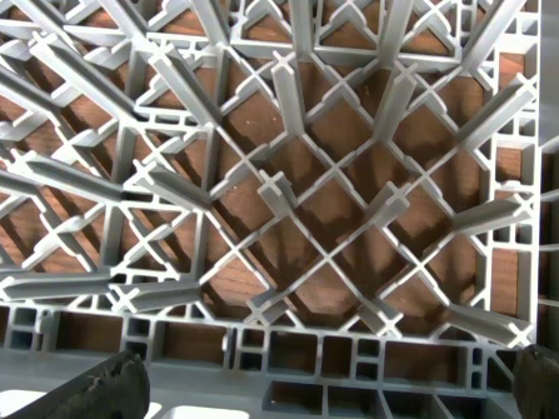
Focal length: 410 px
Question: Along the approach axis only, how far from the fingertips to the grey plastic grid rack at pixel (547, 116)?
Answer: 17.7 centimeters.

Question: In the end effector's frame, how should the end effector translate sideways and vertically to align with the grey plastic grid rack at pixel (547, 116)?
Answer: Right by 13.3 centimeters; up by 2.4 centimeters.

